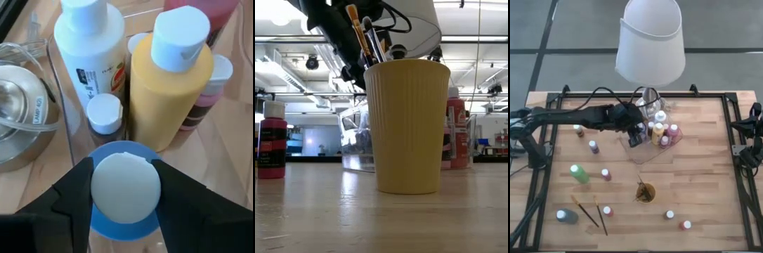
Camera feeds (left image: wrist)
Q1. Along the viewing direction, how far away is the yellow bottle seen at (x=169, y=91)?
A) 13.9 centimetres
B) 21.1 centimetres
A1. A

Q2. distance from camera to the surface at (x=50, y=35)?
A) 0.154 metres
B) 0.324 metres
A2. B

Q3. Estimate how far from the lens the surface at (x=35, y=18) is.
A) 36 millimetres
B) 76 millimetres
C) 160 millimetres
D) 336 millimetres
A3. D

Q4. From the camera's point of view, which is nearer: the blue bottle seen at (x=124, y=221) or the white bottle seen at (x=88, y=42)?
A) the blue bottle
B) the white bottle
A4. A

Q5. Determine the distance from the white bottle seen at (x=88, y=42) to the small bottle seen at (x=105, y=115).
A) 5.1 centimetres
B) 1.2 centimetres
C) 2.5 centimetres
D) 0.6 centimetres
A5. A

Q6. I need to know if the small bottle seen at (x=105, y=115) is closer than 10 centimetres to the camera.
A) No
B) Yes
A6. A

